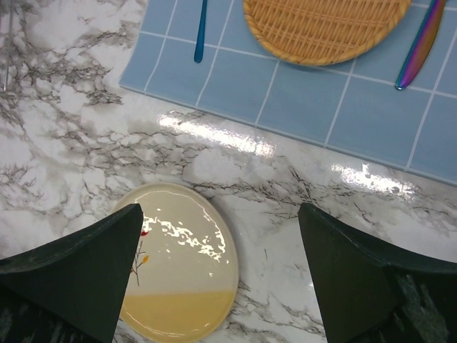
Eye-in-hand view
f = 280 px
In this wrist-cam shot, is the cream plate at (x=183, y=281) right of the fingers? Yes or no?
No.
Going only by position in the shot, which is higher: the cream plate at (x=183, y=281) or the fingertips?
The fingertips.
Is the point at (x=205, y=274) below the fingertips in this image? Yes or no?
Yes.
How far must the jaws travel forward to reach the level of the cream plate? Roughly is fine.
44 millimeters.
